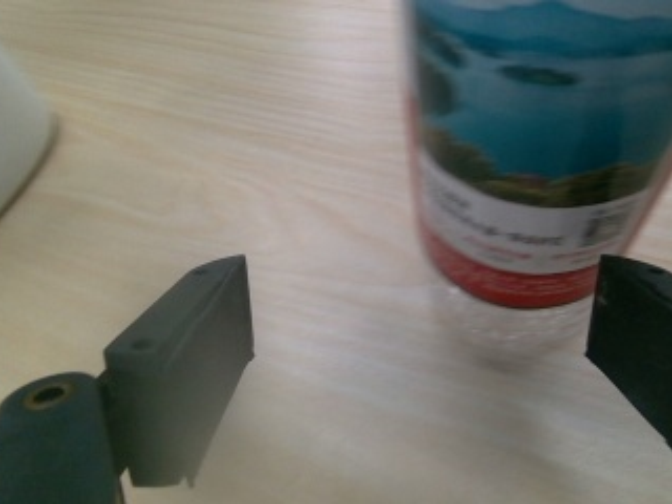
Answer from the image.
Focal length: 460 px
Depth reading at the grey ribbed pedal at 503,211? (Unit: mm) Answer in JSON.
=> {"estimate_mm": null}
